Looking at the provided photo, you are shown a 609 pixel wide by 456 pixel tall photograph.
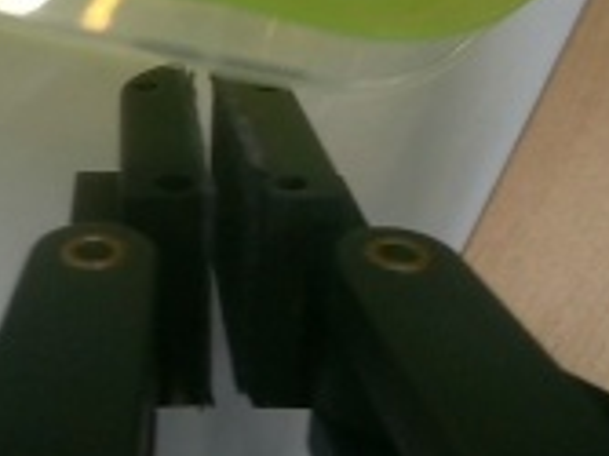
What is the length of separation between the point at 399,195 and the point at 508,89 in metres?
0.030

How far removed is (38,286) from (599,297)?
0.373 feet

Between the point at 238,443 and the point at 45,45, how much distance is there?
70 millimetres

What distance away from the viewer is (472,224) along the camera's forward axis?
0.148 meters

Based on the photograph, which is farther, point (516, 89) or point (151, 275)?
point (516, 89)

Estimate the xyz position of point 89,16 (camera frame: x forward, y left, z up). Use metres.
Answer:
(0.130, 0.037, 0.036)

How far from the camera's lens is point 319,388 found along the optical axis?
0.280ft

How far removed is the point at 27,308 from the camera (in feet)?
0.222

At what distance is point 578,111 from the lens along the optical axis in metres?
0.163

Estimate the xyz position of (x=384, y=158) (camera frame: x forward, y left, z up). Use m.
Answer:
(0.144, -0.013, 0.012)

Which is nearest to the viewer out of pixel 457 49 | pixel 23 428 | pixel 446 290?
pixel 23 428

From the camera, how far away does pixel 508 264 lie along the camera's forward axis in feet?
0.500

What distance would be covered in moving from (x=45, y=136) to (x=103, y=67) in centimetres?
1.7

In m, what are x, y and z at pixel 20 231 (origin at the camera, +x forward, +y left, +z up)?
(0.111, 0.042, -0.001)

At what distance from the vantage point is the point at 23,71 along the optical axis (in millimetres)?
122

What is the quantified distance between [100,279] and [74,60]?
0.216 feet

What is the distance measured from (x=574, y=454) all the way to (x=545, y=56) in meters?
0.110

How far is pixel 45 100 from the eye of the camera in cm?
12.2

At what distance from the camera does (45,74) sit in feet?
0.406

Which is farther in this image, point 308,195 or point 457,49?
point 457,49

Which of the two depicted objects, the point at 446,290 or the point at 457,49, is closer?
the point at 446,290

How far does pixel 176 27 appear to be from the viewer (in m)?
0.135

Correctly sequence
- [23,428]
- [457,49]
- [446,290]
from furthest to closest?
1. [457,49]
2. [446,290]
3. [23,428]
